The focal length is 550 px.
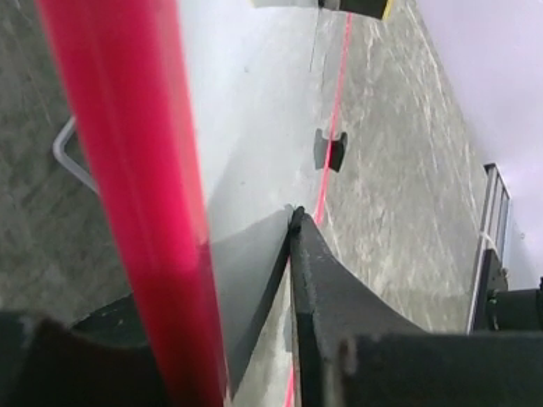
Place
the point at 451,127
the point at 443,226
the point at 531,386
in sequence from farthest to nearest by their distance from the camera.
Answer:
the point at 451,127 → the point at 443,226 → the point at 531,386

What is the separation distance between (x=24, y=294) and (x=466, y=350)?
221mm

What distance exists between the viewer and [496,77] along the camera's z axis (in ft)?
2.571

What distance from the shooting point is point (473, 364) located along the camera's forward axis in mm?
33

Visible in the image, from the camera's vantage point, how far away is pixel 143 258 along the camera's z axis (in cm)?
5.6

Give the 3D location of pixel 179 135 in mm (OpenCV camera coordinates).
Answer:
(-9, -7, 53)

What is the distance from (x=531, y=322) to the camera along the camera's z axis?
0.623m

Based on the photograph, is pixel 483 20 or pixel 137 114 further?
pixel 483 20

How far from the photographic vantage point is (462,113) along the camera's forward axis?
78.7 cm

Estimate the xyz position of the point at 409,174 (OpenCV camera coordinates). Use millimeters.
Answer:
(146, -31, 573)

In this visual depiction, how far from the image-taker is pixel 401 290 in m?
0.502

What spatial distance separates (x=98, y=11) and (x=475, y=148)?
827mm

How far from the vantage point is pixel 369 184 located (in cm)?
49.1

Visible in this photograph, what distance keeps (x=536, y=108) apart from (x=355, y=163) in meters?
0.458

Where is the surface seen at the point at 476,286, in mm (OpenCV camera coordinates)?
(255, 103, 679)

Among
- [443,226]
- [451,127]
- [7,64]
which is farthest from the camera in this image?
[451,127]

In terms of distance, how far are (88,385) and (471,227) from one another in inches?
28.62

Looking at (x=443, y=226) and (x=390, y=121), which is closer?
(x=390, y=121)

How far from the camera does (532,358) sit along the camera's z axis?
0.109 ft

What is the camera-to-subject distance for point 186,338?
0.218 ft

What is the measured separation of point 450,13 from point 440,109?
160 millimetres

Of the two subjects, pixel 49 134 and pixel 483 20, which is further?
pixel 483 20
